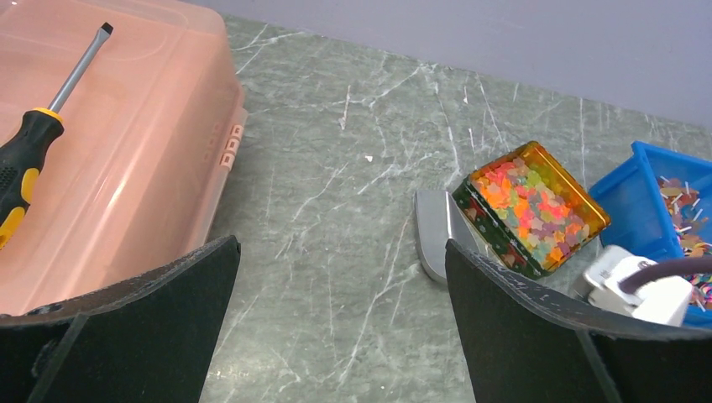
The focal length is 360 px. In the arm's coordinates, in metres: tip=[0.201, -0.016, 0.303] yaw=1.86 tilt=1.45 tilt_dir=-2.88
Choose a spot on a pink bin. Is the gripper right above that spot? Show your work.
Pink bin: pixel (143, 168)
Where the gripper would land: (285, 360)
Offset right in the picture ≈ -0.125 m
Offset up in the picture ≈ 0.091 m
Picture right, in the arm's axes = (cos(yaw), sin(yaw)) = (cos(1.86), sin(1.86)) = (-0.285, 0.958)
Picture up, in the arm's axes = (-sin(yaw), cos(yaw)) = (-0.958, -0.285)
Move = offset right × picture right + offset up × picture up = -0.125 × (-0.285, 0.958) + 0.091 × (-0.958, -0.285) = (-0.052, -0.146) m
New position = tip + move = (0.201, -0.016) + (-0.052, -0.146) = (0.149, -0.162) m
Length of the move = √((-0.052)² + (-0.146)²) = 0.155 m
Lined up (within 0.02 m)? 0.155 ≥ 0.02, so no
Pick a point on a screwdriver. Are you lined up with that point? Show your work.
Screwdriver: pixel (34, 151)
Where the gripper would land: (285, 360)
Offset right in the picture ≈ -0.175 m
Offset up in the picture ≈ 0.075 m
Picture right, in the arm's axes = (cos(yaw), sin(yaw)) = (cos(1.86), sin(1.86)) = (-0.285, 0.958)
Picture up, in the arm's axes = (-sin(yaw), cos(yaw)) = (-0.958, -0.285)
Move = offset right × picture right + offset up × picture up = -0.175 × (-0.285, 0.958) + 0.075 × (-0.958, -0.285) = (-0.022, -0.189) m
New position = tip + move = (0.201, -0.016) + (-0.022, -0.189) = (0.179, -0.205) m
Length of the move = √((-0.022)² + (-0.189)²) = 0.190 m
Lined up (within 0.02 m)? 0.190 ≥ 0.02, so no
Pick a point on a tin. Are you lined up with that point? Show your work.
Tin: pixel (495, 243)
Where the gripper would land: (285, 360)
Offset right in the picture ≈ 0.274 m
Offset up in the picture ≈ 0.161 m
Picture right, in the arm's axes = (cos(yaw), sin(yaw)) = (cos(1.86), sin(1.86)) = (-0.285, 0.958)
Picture up, in the arm's axes = (-sin(yaw), cos(yaw)) = (-0.958, -0.285)
Move = offset right × picture right + offset up × picture up = 0.274 × (-0.285, 0.958) + 0.161 × (-0.958, -0.285) = (-0.232, 0.217) m
New position = tip + move = (0.201, -0.016) + (-0.232, 0.217) = (-0.031, 0.201) m
Length of the move = √((-0.232)² + 0.217²) = 0.318 m
Lined up (within 0.02 m)? 0.318 ≥ 0.02, so no
